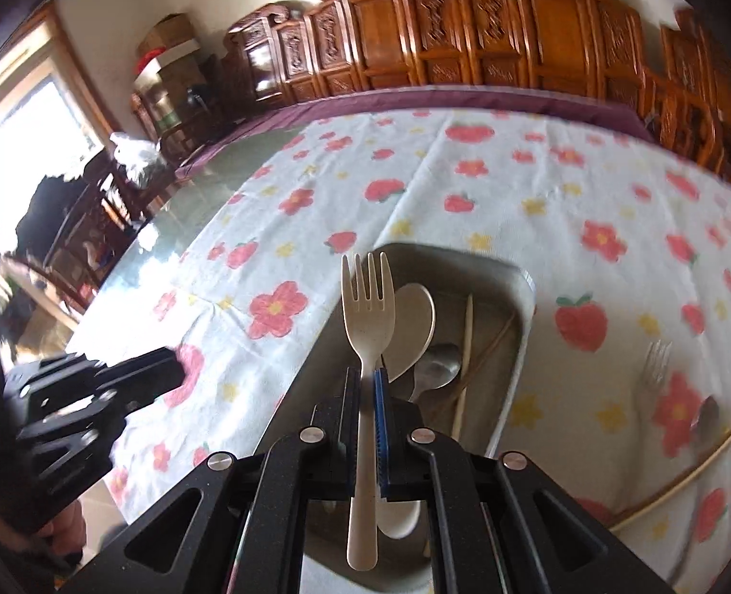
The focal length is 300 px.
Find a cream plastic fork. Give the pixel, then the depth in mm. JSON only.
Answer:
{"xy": [368, 312], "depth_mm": 141}

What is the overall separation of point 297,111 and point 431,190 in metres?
1.140

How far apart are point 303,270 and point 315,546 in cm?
25.6

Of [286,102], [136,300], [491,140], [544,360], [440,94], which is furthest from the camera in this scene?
[286,102]

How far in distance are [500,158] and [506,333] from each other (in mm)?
260

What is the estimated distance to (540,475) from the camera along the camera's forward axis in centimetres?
5.6

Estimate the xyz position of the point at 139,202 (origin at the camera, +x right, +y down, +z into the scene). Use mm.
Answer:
(-1176, -503, 1144)

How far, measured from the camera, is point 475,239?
26.5 centimetres

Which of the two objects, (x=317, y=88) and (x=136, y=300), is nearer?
(x=136, y=300)

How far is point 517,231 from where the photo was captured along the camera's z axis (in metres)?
0.257

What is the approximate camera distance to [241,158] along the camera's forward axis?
61.7 cm

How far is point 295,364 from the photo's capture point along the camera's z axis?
0.789 ft

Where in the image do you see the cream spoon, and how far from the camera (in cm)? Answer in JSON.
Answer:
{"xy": [410, 317], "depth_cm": 20.5}

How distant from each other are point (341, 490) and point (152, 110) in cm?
204.5

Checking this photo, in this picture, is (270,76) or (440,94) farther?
(270,76)

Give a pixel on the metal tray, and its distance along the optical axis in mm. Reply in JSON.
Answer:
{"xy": [520, 289], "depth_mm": 172}

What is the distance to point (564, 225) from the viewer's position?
24.4 cm

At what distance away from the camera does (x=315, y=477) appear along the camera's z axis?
2.61 inches

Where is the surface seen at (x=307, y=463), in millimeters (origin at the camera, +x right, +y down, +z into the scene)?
(-16, 45, 70)

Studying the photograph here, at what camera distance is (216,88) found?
1.333 meters
